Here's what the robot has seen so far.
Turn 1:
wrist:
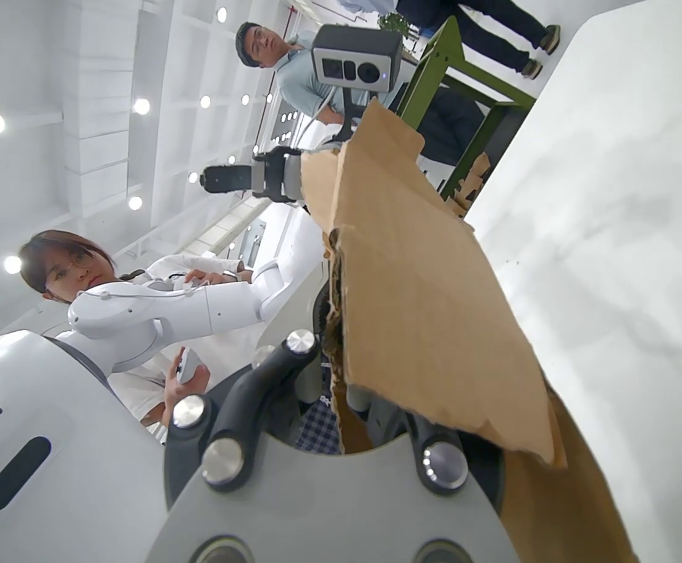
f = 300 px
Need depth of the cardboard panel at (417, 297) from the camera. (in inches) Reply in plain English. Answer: 3.2 inches or so.
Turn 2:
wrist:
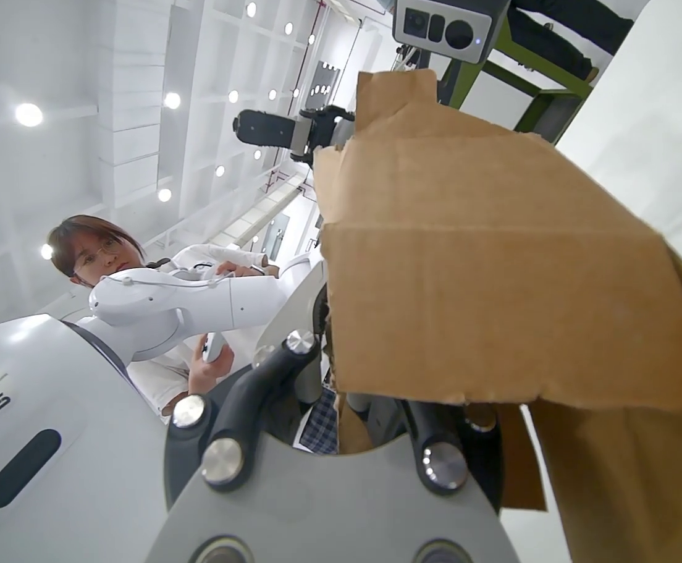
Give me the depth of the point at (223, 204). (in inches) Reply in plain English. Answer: The point at (223, 204) sits about 224.1 inches away.
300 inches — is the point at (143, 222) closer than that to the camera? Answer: yes
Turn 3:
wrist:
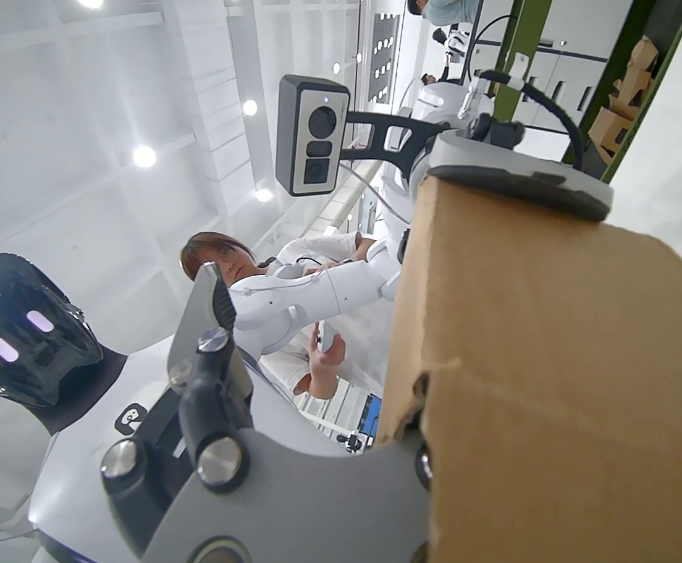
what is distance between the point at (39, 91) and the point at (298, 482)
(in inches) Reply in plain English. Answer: ~163.3 inches
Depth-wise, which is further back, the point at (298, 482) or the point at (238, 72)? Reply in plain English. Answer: I think the point at (238, 72).
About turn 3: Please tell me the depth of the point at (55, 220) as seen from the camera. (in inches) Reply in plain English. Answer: Looks like 113.8 inches.
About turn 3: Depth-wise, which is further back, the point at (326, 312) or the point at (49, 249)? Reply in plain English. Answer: Farther: the point at (49, 249)
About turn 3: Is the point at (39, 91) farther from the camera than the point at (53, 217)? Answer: no
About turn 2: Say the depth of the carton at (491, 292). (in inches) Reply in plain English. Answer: That's 2.3 inches.
